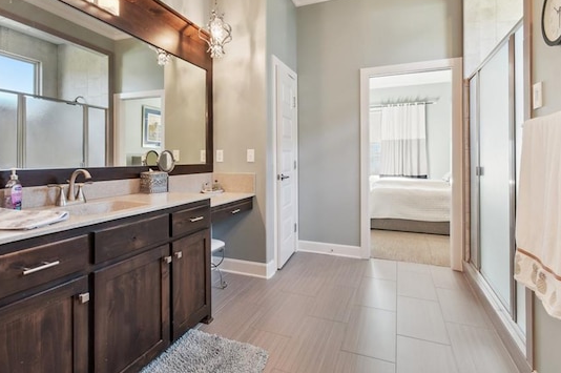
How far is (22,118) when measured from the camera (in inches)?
59.5

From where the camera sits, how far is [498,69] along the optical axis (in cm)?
219

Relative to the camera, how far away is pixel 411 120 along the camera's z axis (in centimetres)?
729

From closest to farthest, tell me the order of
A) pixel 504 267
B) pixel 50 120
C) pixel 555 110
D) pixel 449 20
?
pixel 555 110, pixel 50 120, pixel 504 267, pixel 449 20

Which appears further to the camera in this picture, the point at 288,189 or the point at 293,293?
the point at 288,189

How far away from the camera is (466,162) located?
3.10 meters

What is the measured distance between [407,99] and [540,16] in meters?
6.41

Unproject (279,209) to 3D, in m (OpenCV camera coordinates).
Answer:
(-0.01, 0.24, 3.16)

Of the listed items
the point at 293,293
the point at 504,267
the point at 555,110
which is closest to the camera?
the point at 555,110

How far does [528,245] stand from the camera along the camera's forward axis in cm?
140

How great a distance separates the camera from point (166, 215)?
1680 mm

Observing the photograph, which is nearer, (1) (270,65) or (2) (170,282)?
(2) (170,282)

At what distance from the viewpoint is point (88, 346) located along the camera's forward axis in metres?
1.26

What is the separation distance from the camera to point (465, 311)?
2373mm

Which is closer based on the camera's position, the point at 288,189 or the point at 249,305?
the point at 249,305

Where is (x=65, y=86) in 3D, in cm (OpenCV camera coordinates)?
(-128, -60, 171)

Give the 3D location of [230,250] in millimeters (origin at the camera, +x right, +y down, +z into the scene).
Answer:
(-518, 651, 3084)

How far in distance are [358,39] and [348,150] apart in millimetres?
1282

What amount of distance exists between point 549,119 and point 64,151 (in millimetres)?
2385

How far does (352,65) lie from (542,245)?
2784 mm

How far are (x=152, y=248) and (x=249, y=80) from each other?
189cm

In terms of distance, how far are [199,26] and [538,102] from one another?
8.67 ft

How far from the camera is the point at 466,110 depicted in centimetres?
308
